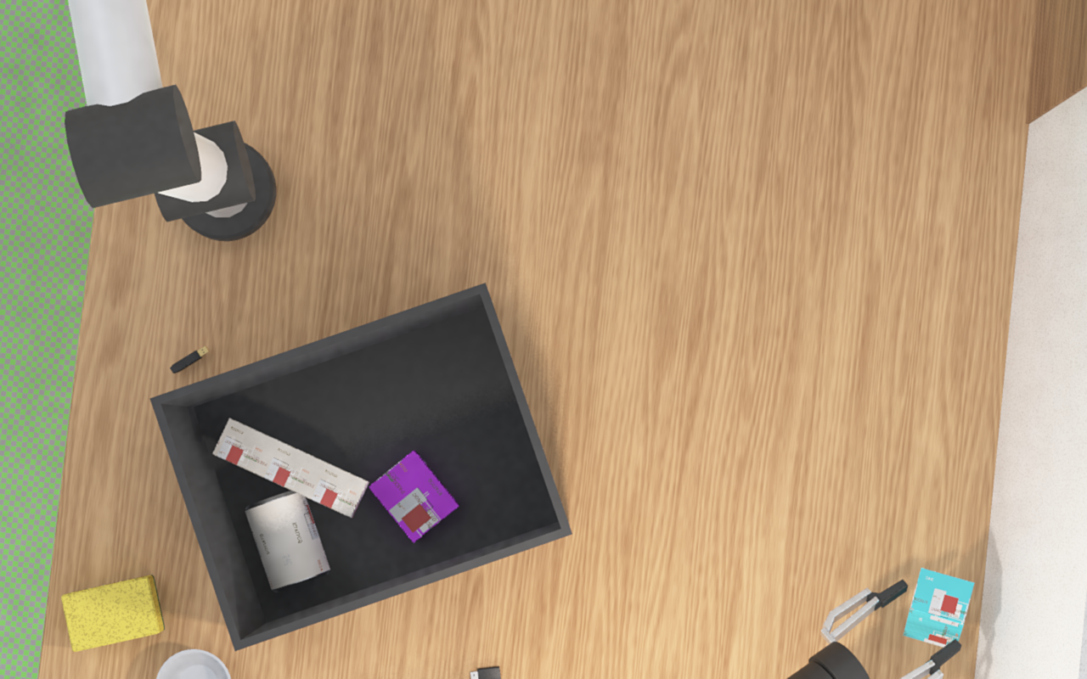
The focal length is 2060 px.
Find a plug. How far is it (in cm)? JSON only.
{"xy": [188, 360], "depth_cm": 253.0}
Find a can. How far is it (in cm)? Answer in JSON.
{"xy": [287, 541], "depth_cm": 245.6}
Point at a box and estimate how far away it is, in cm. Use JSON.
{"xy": [413, 496], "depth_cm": 250.5}
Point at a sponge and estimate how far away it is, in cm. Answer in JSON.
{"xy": [113, 613], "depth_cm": 249.0}
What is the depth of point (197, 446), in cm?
246.6
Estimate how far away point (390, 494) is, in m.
2.505
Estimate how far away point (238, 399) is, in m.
2.538
